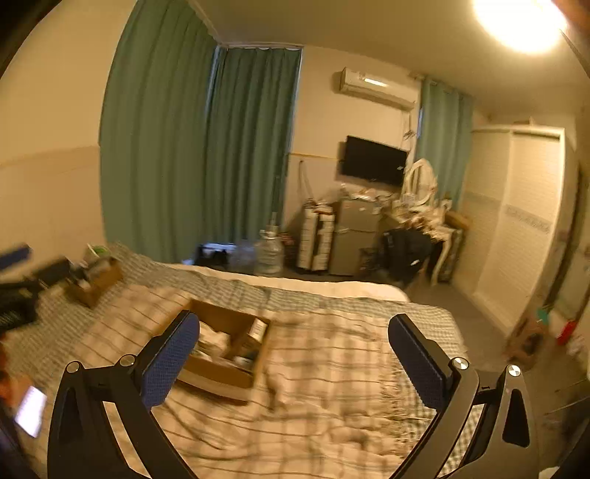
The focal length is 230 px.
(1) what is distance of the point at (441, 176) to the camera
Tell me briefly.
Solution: The point at (441, 176) has a depth from the camera of 2.246 metres.
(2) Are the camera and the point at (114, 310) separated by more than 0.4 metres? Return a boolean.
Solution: true
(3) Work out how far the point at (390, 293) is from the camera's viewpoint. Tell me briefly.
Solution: The z-distance from the camera to the point at (390, 293) is 0.947 metres.
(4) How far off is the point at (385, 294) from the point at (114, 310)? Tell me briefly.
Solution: The point at (385, 294) lies at a distance from the point at (114, 310) of about 1.016 metres.
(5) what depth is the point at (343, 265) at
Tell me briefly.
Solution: The range from the camera to the point at (343, 265) is 2.269 metres.
